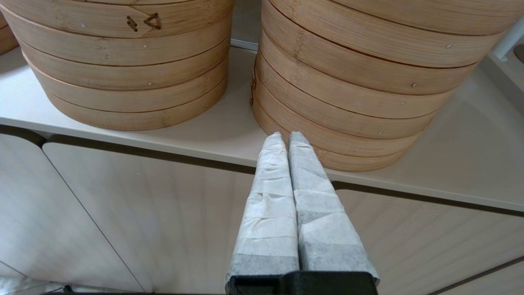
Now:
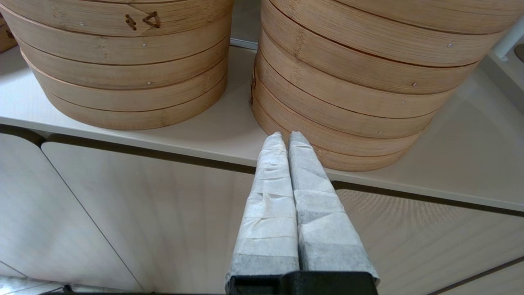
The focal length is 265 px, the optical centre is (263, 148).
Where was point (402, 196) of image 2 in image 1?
[402, 196]
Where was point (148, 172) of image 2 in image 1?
[149, 172]
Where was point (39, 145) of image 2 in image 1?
[40, 145]
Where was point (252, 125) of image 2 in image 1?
[253, 125]
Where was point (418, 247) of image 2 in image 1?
[418, 247]
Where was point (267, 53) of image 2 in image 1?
[267, 53]
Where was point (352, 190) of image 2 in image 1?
[352, 190]
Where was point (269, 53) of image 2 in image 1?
[270, 54]
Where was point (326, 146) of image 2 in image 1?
[326, 147]
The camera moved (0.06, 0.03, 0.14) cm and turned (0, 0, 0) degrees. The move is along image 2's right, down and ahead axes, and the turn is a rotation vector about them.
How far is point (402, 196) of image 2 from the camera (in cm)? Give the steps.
Match in image 1: (402, 196)
Lens distortion: small
Without the rotation = (402, 196) rotated by (0, 0, 0) degrees = (402, 196)
Shift in x = 402 - 402 = 0 px, too small to triangulate
Estimated depth: about 40.2 cm
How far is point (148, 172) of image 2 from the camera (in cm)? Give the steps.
Match in image 1: (149, 172)
Lens distortion: small
Without the rotation = (149, 172) rotated by (0, 0, 0) degrees = (149, 172)
Shift in x = 149 - 148 = 1 px, too small to triangulate
Estimated depth: about 41.5 cm
